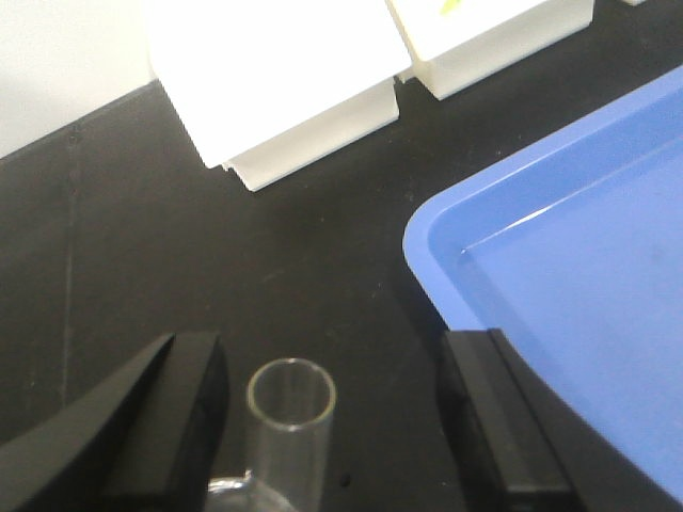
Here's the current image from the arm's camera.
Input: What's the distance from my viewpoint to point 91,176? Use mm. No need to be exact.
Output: Maybe 528mm.
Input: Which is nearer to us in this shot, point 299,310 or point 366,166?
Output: Point 299,310 is nearer the lens.
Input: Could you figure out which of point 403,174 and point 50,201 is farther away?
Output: Point 50,201, it's more distant.
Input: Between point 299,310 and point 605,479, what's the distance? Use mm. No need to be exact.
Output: About 264mm apart.
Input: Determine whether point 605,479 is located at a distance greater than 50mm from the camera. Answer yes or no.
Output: yes
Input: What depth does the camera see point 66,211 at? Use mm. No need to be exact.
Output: Close to 502mm.
